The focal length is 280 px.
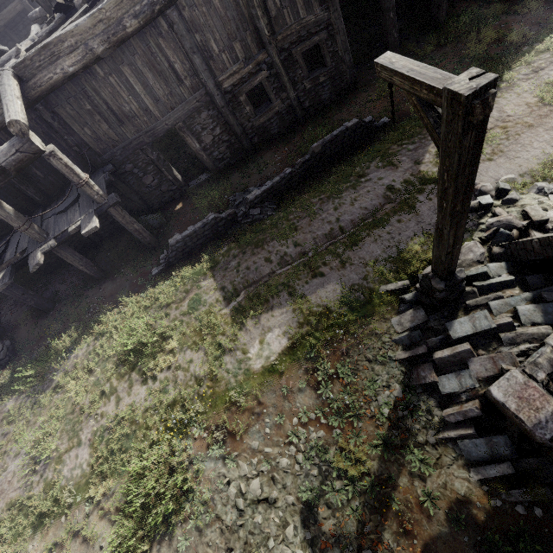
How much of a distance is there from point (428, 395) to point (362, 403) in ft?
4.10

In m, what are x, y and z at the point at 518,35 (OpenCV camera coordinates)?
(8.30, -8.27, 9.51)

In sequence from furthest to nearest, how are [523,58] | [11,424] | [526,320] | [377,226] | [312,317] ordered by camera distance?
[523,58]
[11,424]
[377,226]
[312,317]
[526,320]

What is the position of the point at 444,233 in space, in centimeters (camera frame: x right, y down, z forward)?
(246, -63, 405)

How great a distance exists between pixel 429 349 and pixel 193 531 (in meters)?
5.95

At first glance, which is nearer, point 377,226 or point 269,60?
point 377,226

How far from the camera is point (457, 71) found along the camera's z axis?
9.83 m

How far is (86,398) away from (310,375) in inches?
254

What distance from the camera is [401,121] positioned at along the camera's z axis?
959 centimetres

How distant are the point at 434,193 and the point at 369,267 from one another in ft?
9.22

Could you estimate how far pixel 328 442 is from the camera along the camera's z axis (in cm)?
541

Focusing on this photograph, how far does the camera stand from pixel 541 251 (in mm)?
5078

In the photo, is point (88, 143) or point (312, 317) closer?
point (312, 317)

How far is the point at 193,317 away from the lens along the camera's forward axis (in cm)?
811

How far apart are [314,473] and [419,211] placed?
21.8 ft

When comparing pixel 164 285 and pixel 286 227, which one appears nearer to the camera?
pixel 286 227

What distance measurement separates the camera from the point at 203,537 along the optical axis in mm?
5387

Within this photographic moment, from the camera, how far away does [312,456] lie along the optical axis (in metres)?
5.49

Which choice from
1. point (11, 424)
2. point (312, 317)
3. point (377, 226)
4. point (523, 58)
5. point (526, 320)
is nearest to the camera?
point (526, 320)

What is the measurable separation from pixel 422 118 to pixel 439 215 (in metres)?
1.35

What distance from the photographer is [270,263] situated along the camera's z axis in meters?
8.20

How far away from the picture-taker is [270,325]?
714cm

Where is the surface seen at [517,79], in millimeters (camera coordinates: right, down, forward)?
(7472, -6131, 8586)
